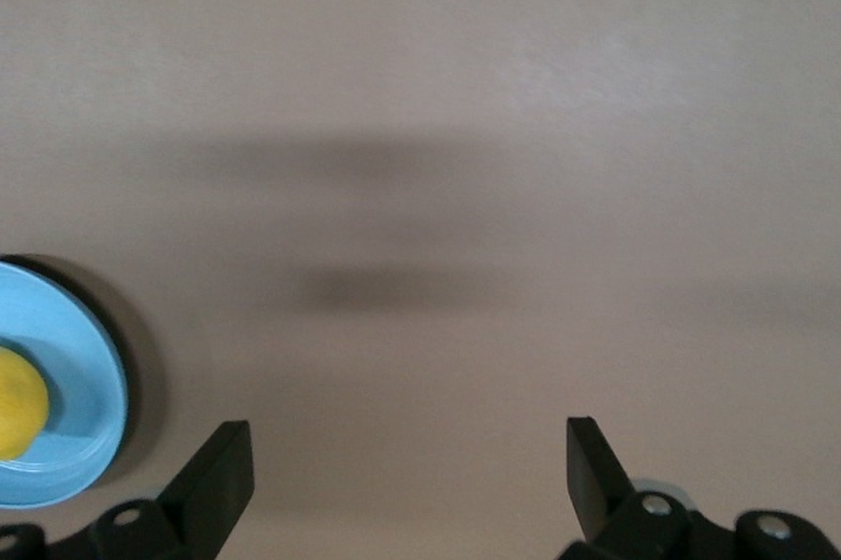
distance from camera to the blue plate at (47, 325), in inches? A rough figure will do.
About 16 inches.
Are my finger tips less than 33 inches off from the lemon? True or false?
True.
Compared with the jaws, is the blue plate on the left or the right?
Left.
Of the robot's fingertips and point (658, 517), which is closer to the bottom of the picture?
Point (658, 517).
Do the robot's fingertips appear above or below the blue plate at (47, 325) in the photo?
Below.
